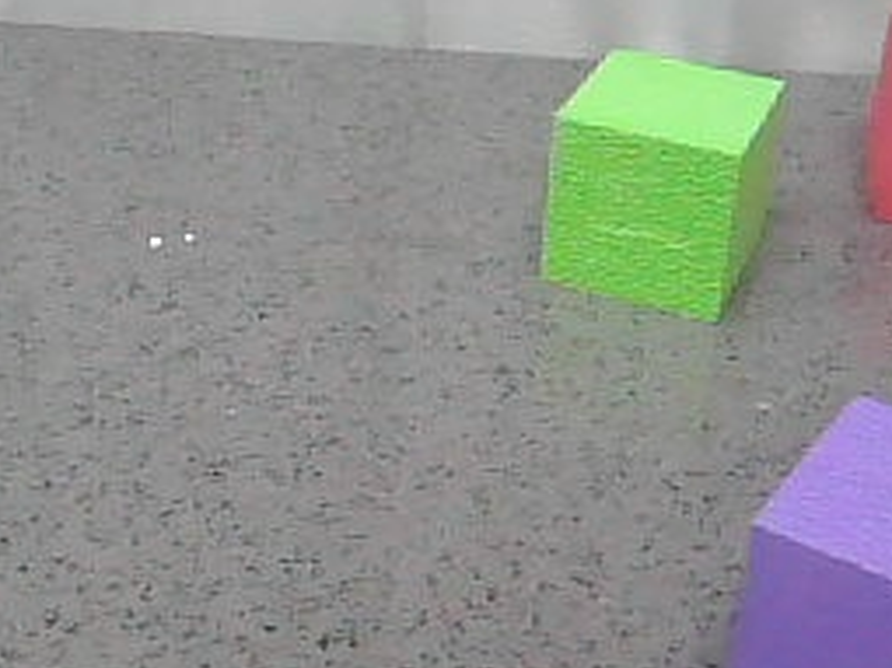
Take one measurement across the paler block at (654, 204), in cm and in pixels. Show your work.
Physical size ≈ 8.1 cm
Edge pixels: (636, 301), (683, 61)
Size in the image = √((683 − 636)² + (301 − 61)²) = 245 px
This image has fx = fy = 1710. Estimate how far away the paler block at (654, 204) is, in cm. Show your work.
Depth = focal length × physical size / size in the image = 1710 × 8.1 / 245 = 56.5 cm
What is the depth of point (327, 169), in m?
0.624
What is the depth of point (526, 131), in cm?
66.2
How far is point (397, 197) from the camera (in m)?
0.607
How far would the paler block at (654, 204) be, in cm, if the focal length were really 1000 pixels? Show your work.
Depth = focal length × physical size / size in the image = 1000 × 8.1 / 245 = 33.1 cm
